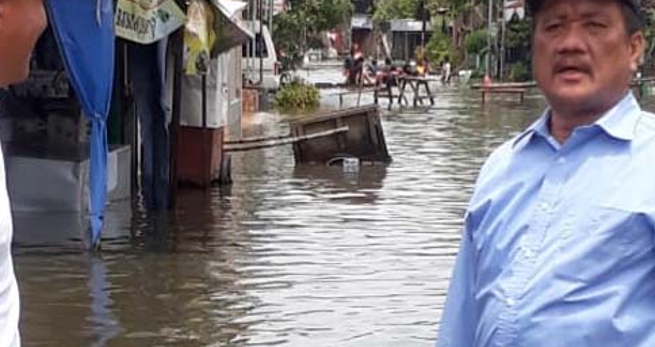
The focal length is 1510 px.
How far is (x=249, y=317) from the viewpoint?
9107mm

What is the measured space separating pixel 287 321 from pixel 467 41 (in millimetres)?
48142

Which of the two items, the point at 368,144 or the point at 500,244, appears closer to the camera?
the point at 500,244

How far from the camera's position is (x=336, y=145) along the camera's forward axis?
18.9 metres

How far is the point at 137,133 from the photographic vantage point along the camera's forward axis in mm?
14799

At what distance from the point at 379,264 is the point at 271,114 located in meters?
20.1

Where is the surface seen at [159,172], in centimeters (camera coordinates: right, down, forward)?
(-154, -1, 1386)

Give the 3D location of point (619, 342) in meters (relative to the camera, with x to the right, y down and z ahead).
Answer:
(0.54, 0.31, 2.82)

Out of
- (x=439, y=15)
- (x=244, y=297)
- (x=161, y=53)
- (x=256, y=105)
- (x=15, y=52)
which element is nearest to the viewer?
(x=15, y=52)

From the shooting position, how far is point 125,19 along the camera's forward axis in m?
11.3

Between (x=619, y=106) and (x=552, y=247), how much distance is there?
0.33m

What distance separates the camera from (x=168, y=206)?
14.0 meters

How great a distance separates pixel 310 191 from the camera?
16.2m

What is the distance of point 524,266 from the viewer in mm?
2875

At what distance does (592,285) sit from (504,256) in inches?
7.8

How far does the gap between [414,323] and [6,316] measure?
650 cm

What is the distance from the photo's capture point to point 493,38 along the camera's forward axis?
166 feet

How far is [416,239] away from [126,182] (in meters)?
3.52

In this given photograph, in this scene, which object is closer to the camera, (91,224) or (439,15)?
(91,224)

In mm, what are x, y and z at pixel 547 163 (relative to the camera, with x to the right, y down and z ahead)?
(433, -20, 2981)

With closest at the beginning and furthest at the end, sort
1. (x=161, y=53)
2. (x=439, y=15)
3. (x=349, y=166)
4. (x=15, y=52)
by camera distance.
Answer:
(x=15, y=52) → (x=161, y=53) → (x=349, y=166) → (x=439, y=15)

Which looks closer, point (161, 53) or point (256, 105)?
point (161, 53)

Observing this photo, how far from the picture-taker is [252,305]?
31.2 ft
